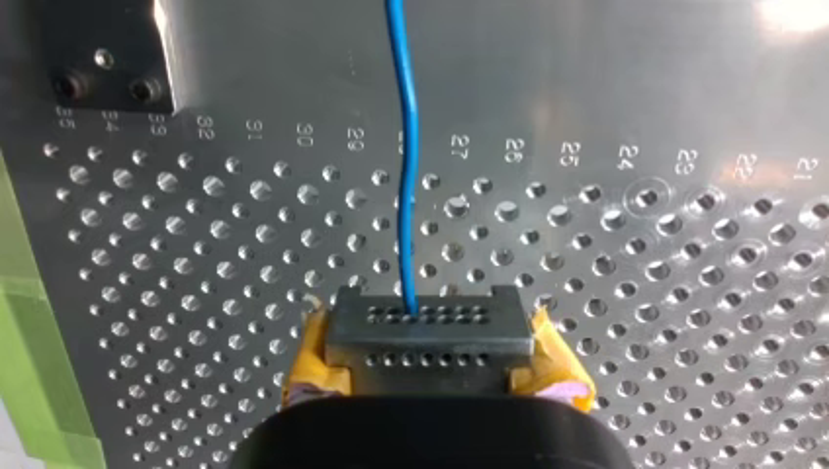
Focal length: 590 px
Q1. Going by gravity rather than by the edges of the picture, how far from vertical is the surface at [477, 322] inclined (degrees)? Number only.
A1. 1

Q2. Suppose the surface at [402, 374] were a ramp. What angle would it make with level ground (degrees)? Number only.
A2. 20

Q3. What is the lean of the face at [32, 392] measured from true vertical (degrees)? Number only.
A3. 90

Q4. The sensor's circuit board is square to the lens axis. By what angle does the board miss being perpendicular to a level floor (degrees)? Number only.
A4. 62

